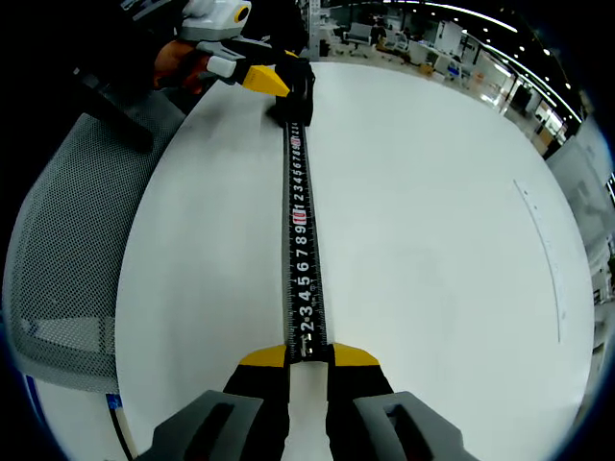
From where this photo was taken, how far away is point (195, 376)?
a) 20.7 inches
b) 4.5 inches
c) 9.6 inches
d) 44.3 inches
b)
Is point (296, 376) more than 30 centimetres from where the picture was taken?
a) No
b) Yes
a)
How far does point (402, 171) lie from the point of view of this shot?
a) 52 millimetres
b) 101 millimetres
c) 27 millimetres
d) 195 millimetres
d)
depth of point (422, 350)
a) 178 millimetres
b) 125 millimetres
b)
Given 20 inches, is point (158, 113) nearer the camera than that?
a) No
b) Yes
b)
